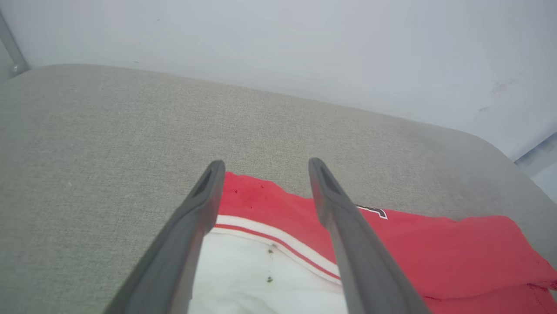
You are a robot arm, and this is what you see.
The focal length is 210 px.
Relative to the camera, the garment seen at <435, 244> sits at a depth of 0.246 metres.
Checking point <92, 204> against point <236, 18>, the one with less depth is point <92, 204>.
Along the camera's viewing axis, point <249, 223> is 0.200 metres out.
